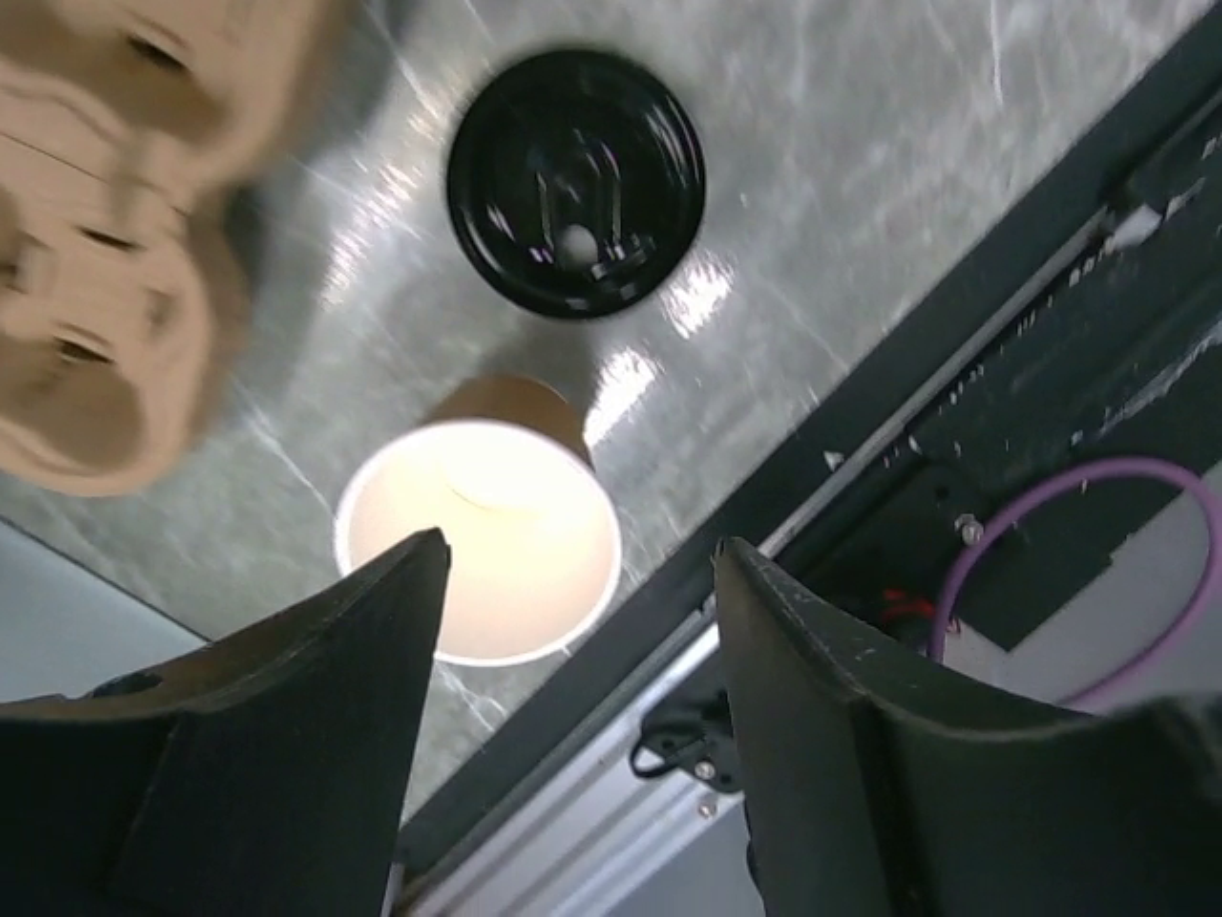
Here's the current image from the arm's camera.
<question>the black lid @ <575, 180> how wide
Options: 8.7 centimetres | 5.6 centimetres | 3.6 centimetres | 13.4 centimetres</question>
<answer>8.7 centimetres</answer>
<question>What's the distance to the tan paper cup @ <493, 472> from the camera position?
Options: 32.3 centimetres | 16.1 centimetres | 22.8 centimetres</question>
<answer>32.3 centimetres</answer>
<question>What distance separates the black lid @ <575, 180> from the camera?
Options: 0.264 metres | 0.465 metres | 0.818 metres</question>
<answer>0.264 metres</answer>
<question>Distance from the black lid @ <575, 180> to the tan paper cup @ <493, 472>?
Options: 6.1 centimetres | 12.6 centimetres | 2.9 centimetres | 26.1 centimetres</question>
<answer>12.6 centimetres</answer>
